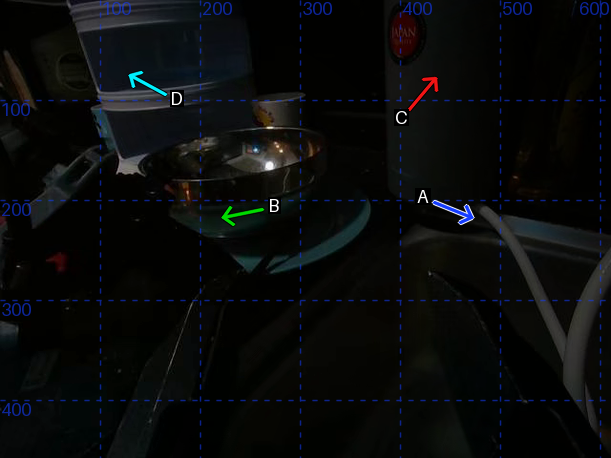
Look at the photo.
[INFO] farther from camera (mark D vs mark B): mark D
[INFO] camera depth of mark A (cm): 37.9
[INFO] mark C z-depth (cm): 32.3
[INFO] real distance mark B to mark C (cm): 21.0
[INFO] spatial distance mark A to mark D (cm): 46.1
